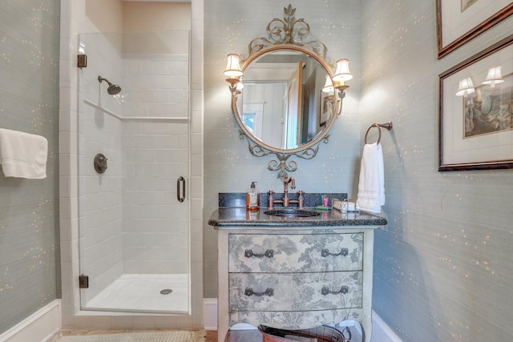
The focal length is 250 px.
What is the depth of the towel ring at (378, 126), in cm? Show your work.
Opposite edges: (365, 132), (391, 129)
Physical size ≈ 16.4 cm
Apparent size = sqrt((391 - 365)^2 + (132 - 129)^2) = 26 px
Depth = focal length * physical size / apparent size = 250 * 16.4 / 26 = 157.7 cm
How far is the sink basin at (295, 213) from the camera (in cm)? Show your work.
Opposite edges: (264, 212), (320, 213)
Physical size ≈ 39.2 cm
Apparent size = sqrt((320 - 264)^2 + (213 - 212)^2) = 56 px
Depth = focal length * physical size / apparent size = 250 * 39.2 / 56 = 175.0 cm
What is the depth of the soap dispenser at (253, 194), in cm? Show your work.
Opposite edges: (252, 181), (252, 210)
Physical size ≈ 20.3 cm
Apparent size = 210 - 181 = 29 px
Depth = focal length * physical size / apparent size = 250 * 20.3 / 29 = 175.0 cm
